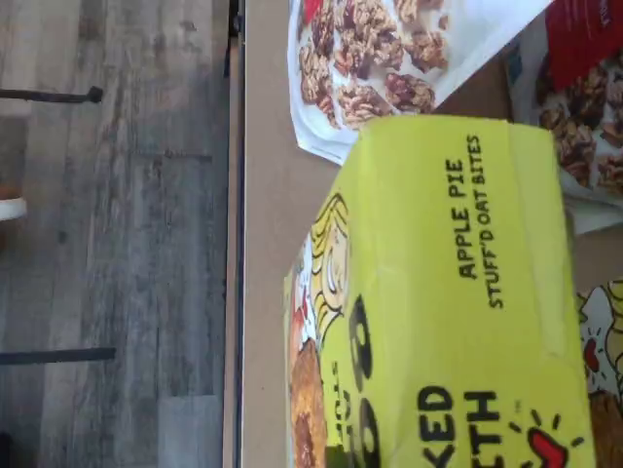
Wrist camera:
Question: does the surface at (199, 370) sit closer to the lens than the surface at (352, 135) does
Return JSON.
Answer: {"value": false}

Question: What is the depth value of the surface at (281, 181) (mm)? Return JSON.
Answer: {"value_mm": 297}

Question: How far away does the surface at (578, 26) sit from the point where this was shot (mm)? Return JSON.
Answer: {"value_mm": 277}

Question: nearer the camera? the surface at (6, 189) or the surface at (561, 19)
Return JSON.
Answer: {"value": "surface at (561, 19)"}

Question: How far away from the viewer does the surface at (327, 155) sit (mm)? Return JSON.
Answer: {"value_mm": 296}

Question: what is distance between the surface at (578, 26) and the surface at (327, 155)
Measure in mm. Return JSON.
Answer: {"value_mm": 132}

